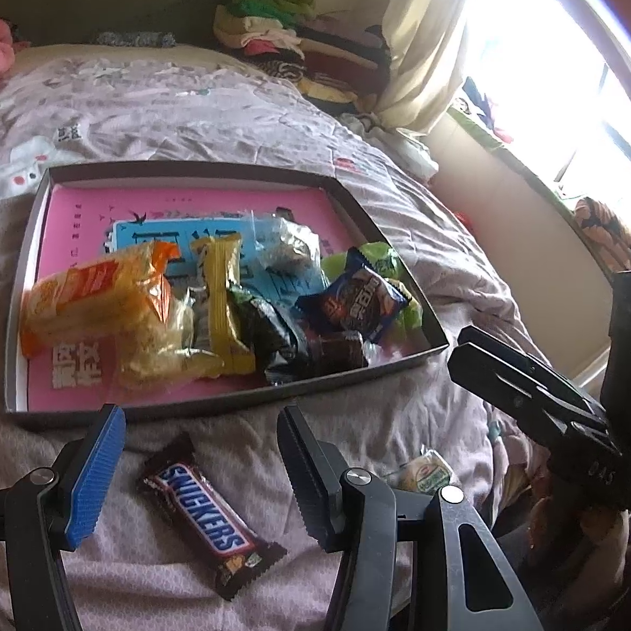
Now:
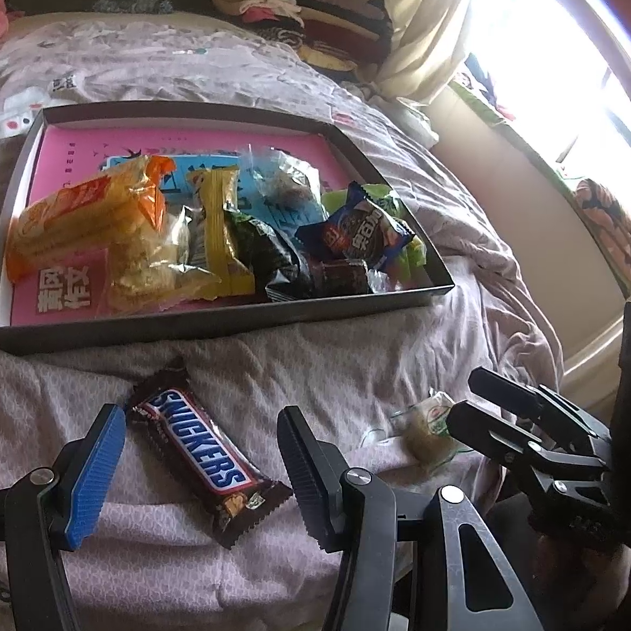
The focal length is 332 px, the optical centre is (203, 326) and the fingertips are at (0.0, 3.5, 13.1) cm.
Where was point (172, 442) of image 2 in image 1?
[180, 512]
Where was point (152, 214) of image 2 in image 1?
[158, 307]
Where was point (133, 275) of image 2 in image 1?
[142, 359]
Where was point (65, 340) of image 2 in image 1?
[82, 421]
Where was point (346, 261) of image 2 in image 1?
[343, 334]
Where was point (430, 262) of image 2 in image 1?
[426, 323]
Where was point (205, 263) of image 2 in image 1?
[209, 344]
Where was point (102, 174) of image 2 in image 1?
[110, 256]
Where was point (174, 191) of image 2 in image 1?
[179, 262]
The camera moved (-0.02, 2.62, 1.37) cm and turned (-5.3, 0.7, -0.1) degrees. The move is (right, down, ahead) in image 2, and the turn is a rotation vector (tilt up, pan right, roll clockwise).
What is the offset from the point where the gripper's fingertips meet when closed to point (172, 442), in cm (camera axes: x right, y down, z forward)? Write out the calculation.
Same point in image 1: (180, 512)
Lens distortion: too large to triangulate
Estimated depth ~ 13.6 cm
Right of the camera ~ -1.3 cm
Down from the camera ~ 5.0 cm
From the fingertips = (right, down, depth) - fingertips = (-1.3, 5.0, 13.6) - (0.0, 3.5, 13.1) = (-1.3, 1.5, 0.5) cm
If I closed now, would that point be between the fingertips? maybe
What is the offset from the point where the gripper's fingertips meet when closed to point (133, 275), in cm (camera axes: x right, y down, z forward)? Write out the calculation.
Same point in image 1: (142, 359)
Lens distortion: small
Corrected for the turn = (142, 359) rotated by (5.3, -0.7, 0.1) degrees = (138, 328)
Parallax in y = 328 - 275 = 53 px
Pixels from centre = 328 - 326 = 2 px
Depth = (focal length * move down - pixels from centre * move ahead) / parallax = (332 * 2.62 - 2 * 1.37) / 53 = (869.84 - 2.74) / 53 = 867.1 / 53 = 16.4 cm
Right of the camera = (x - centre x) * depth / focal length = (133 - 203) * 16.4 / 332 = -3.5 cm
Down from the camera = (y - centre y) * depth / focal length = (275 - 326) * 16.4 / 332 = -2.5 cm
From the fingertips = (right, down, depth) - fingertips = (-3.5, -2.5, 16.4) - (0.0, 3.5, 13.1) = (-3.5, -6.0, 3.3) cm
If I closed now, would that point be between the fingertips? no
